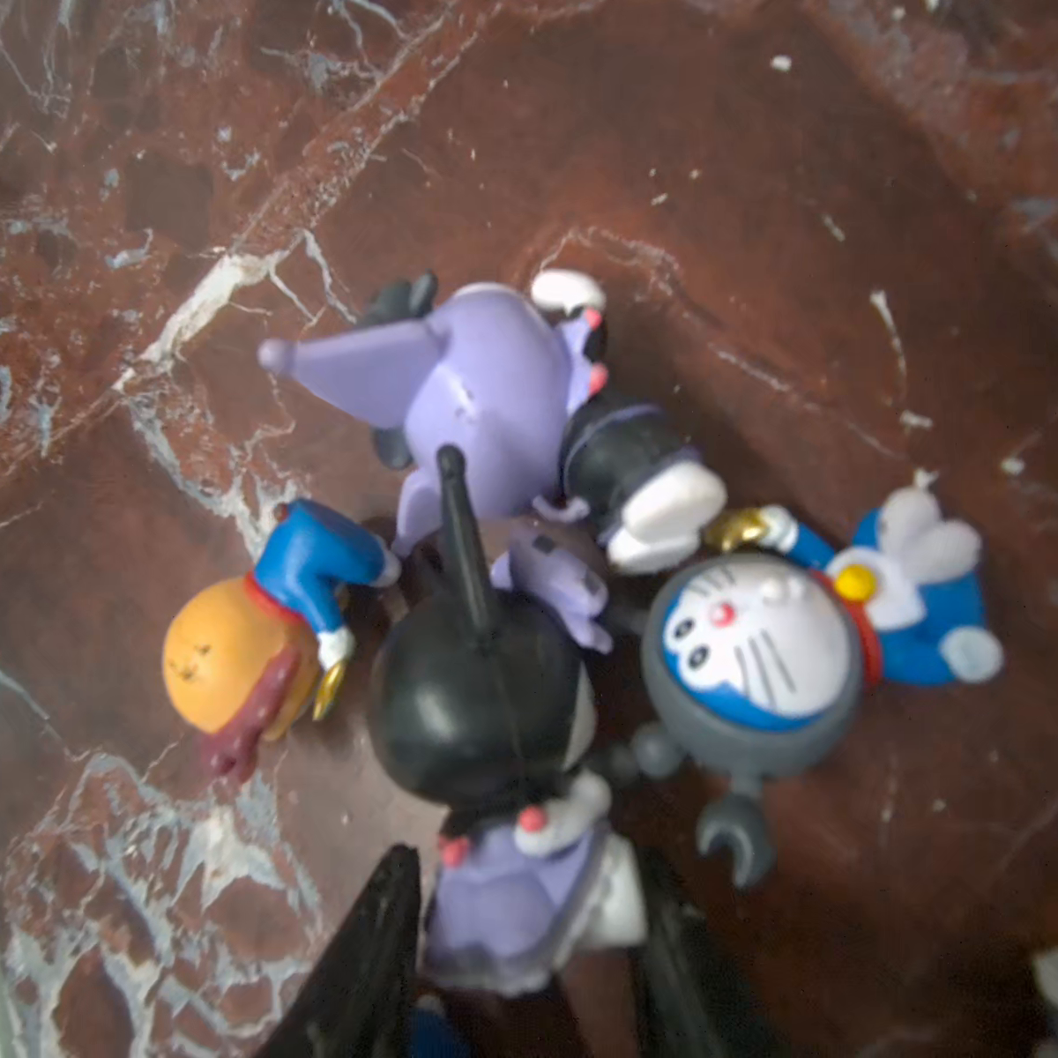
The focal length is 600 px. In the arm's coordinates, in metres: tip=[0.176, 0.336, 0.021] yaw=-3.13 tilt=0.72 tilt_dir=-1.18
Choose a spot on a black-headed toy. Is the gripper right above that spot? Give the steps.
Black-headed toy: at (479, 697)
Going straight down, the gripper lands at: (509, 873)
Error right in the picture ≈ 0.002 m
Error up in the picture ≈ 0.026 m
Picture right, in the arm's axes = (cos(yaw), sin(yaw)) = (cos(-3.13), sin(-3.13)) = (-1.000, -0.012)
Picture up, in the arm's axes = (-sin(yaw), cos(yaw)) = (0.012, -1.000)
Move = error right × picture right + error up × picture up = 0.002 × (-1.000, -0.012) + 0.026 × (0.012, -1.000) = (-0.002, -0.026) m
Target = tip + move = (0.176, 0.336) + (-0.002, -0.026) = (0.174, 0.310) m
Length of the move = √((-0.002)² + (-0.026)²) = 0.026 m
Lined up (within 0.02 m)? 0.026 ≥ 0.02, so no
